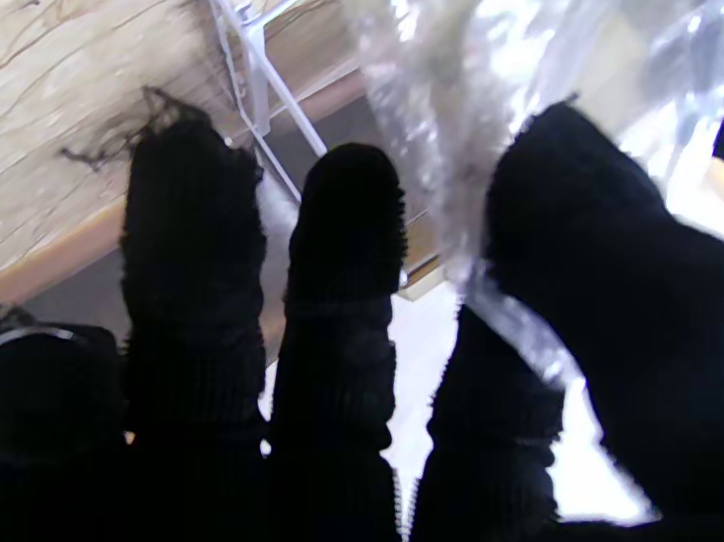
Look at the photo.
From the camera's viewpoint, is pixel (595, 280) closer in than pixel (368, 132)? True or false?
true

Checking: how far is pixel (595, 280) from pixel (285, 171)? Use cm. Number only.
57.9

Measure pixel (0, 108) to pixel (6, 19), straight line. Use cm. Number only.
6.2

If I'm looking through this camera, how far away is pixel (6, 19)? Use cm. Number only.
18.5

